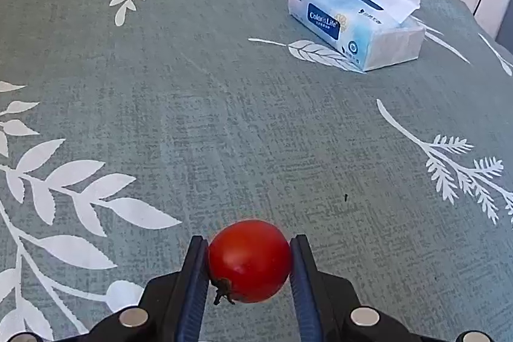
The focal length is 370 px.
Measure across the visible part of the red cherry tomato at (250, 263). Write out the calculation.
True size ≈ 2.7 cm
Edges: (245, 220), (255, 301)
Size in the image = √((255 − 245)² + (301 − 220)²) = 82 px
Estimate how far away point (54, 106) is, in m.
0.246
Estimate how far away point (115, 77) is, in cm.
27.7
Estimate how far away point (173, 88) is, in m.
0.276
